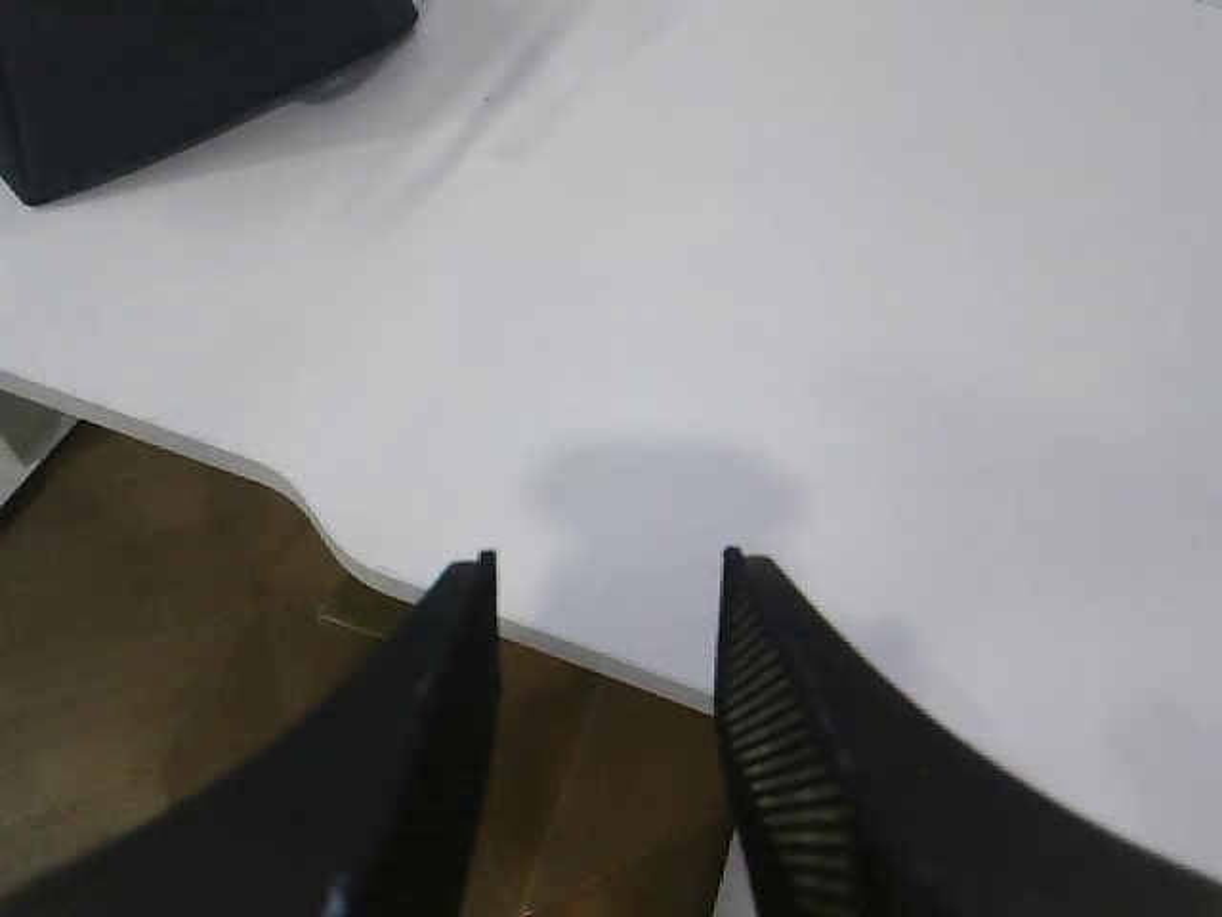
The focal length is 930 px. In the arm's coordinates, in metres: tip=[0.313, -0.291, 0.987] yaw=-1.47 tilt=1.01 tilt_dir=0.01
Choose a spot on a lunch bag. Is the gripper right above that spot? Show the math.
Lunch bag: at (172, 67)
Where the gripper would land: (510, 863)
Error right in the picture ≈ -0.166 m
Error up in the picture ≈ 0.330 m
Picture right, in the arm's axes = (cos(yaw), sin(yaw)) = (cos(-1.47), sin(-1.47)) = (0.101, -0.995)
Picture up, in the arm's axes = (-sin(yaw), cos(yaw)) = (0.995, 0.101)
Move = error right × picture right + error up × picture up = -0.166 × (0.101, -0.995) + 0.330 × (0.995, 0.101) = (0.312, 0.199) m
Goal = tip + move = (0.313, -0.291) + (0.312, 0.199) = (0.625, -0.092) m
Distance to move = √(0.312² + 0.199²) = 0.370 m
Lined up (within 0.02 m)? 0.370 ≥ 0.02, so no
